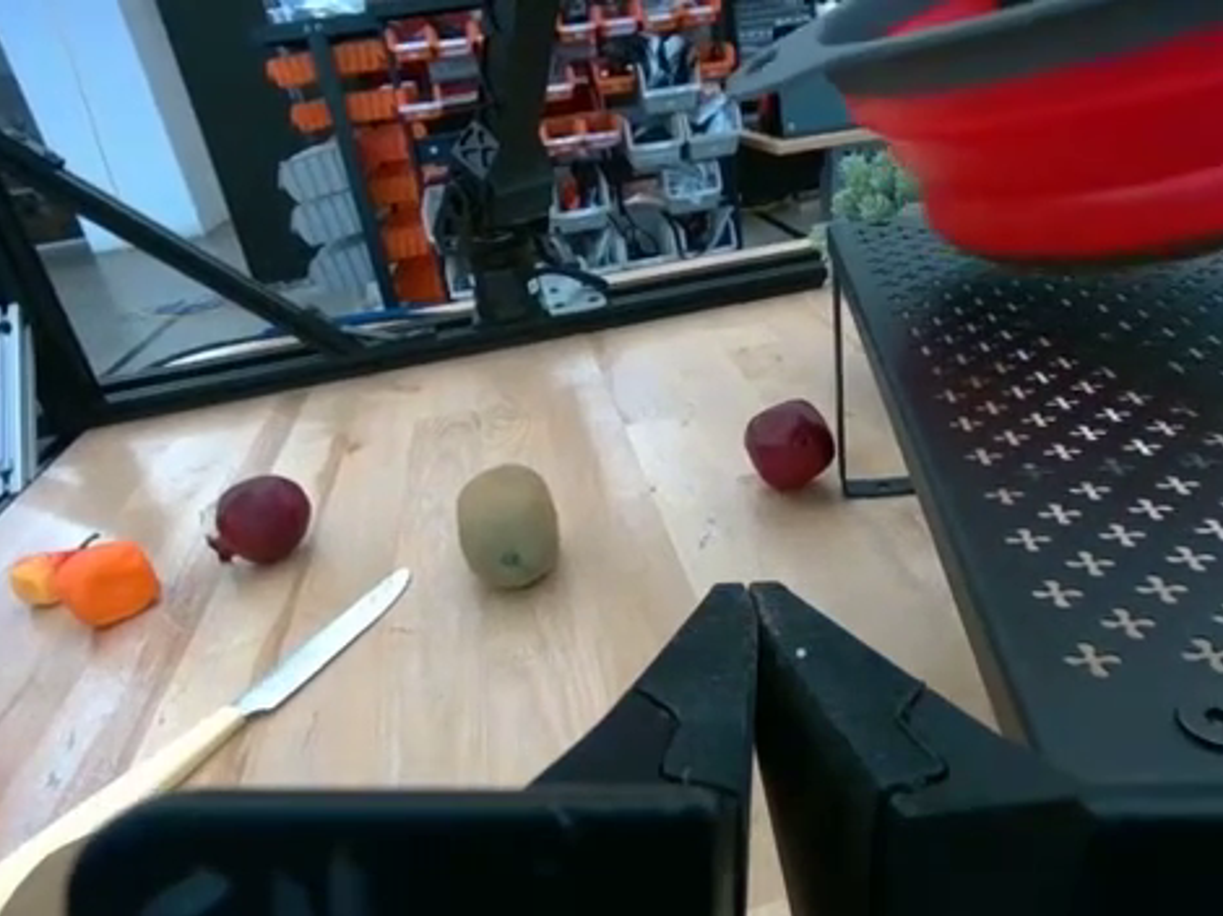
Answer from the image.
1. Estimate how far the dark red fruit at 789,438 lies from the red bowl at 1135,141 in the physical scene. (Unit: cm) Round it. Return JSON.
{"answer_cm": 24}
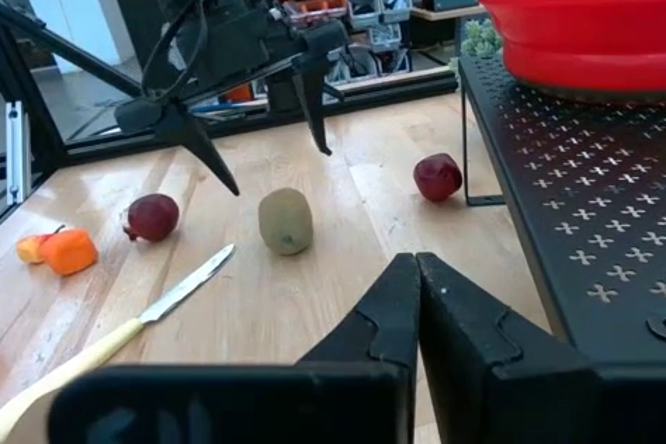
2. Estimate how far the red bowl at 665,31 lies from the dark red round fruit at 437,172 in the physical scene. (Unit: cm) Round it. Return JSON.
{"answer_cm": 24}
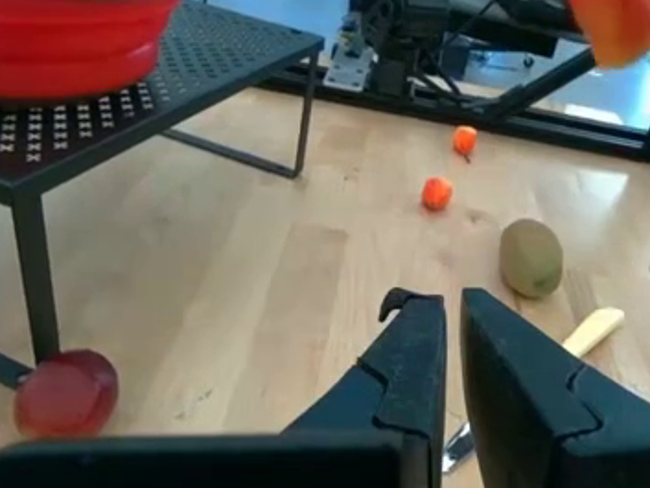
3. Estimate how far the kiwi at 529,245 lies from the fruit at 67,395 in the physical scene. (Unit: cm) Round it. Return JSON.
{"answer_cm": 33}
